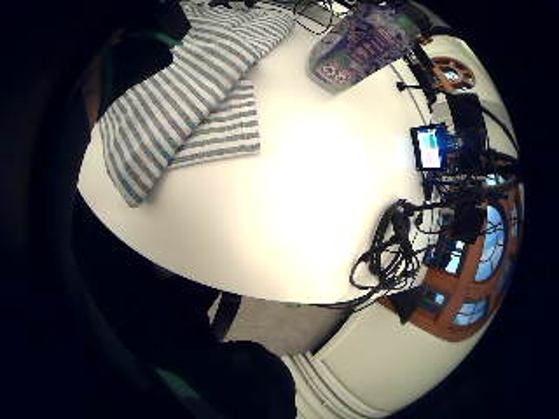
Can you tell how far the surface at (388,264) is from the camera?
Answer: 22.3 cm from the camera.
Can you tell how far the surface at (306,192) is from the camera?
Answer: 14.1 cm from the camera.
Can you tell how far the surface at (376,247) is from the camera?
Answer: 17.3 cm from the camera.
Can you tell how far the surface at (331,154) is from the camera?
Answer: 14.8 cm from the camera.
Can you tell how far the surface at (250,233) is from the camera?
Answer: 12.5 cm from the camera.
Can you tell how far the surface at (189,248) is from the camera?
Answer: 10.9 cm from the camera.
